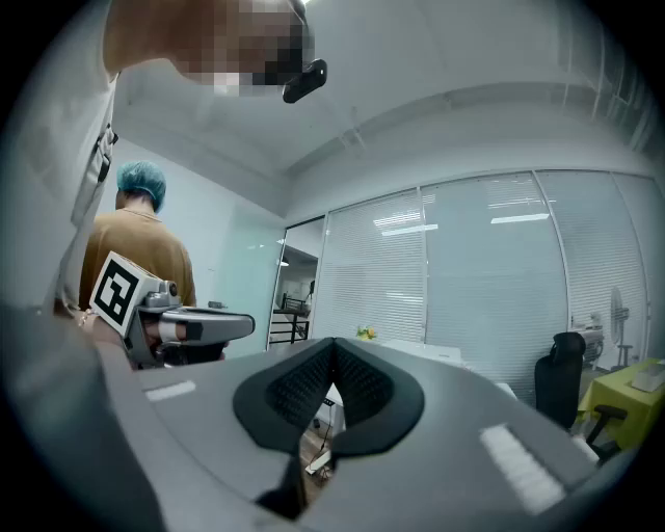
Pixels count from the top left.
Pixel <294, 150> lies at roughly 2.17 m from the camera.
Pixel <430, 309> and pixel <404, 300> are 0.21 m apart.
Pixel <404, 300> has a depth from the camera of 1.15 m.
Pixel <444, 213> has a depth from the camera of 1.11 m.
